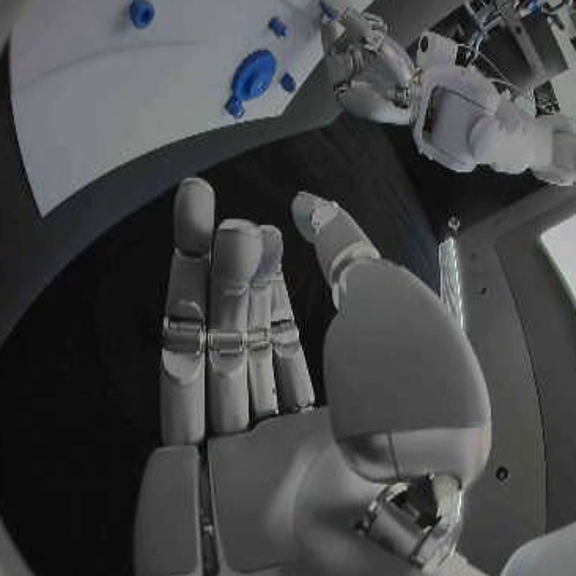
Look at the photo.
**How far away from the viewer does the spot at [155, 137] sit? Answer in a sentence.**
The range from the camera to the spot at [155, 137] is 18.0 centimetres.

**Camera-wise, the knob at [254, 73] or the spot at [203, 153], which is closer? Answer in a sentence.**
Of the knob at [254, 73] and the spot at [203, 153], the one in front from the camera's view is the knob at [254, 73].

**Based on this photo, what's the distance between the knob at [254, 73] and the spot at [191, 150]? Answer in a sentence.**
The distance of the knob at [254, 73] from the spot at [191, 150] is about 13.1 centimetres.

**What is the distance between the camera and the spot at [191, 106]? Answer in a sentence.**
The camera's distance to the spot at [191, 106] comes out to 18.6 centimetres.

